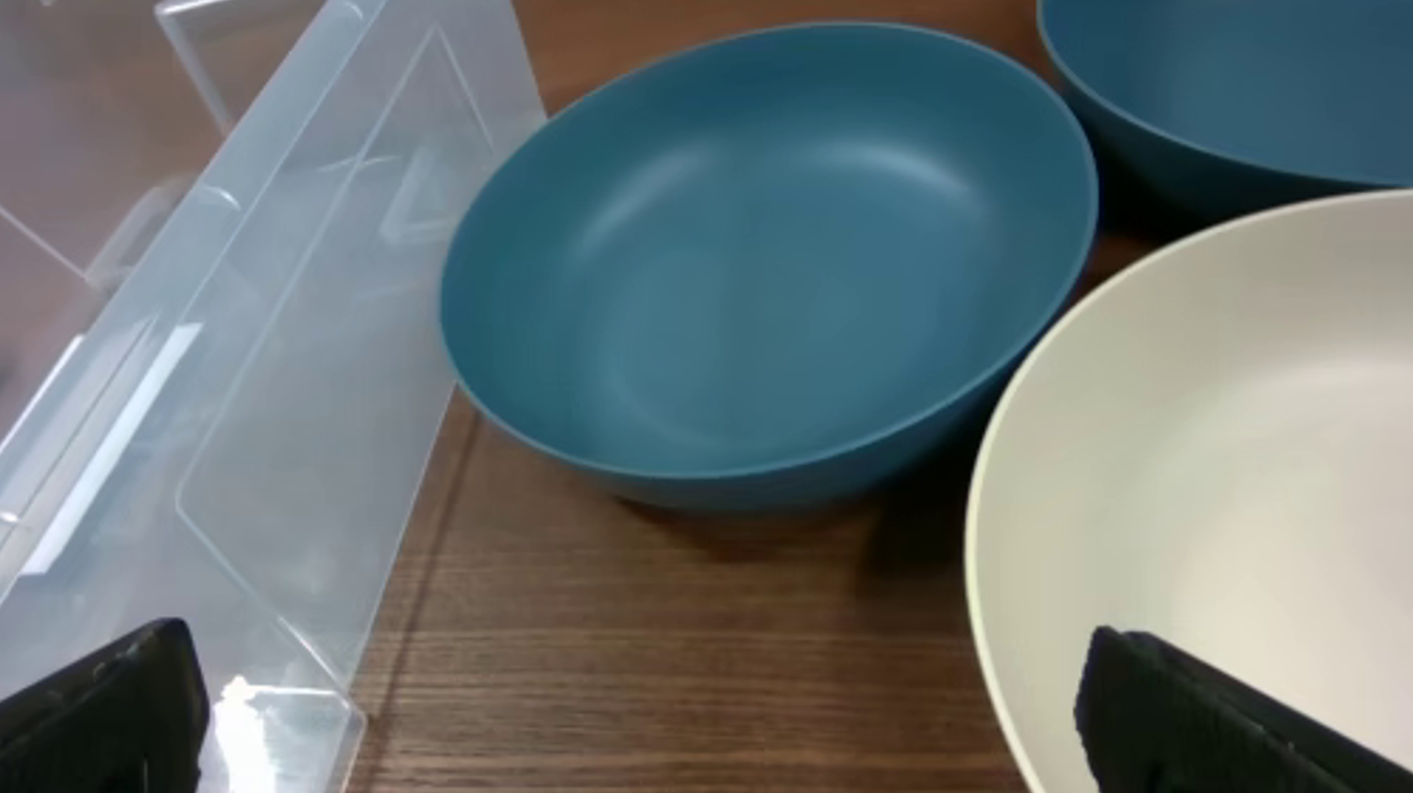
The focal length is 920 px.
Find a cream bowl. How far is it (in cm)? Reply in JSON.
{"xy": [1312, 505], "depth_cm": 22.0}
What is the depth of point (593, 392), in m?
0.31
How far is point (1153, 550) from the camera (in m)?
0.22
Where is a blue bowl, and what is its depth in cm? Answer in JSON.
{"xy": [777, 250], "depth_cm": 33.6}
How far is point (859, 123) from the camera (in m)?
0.35
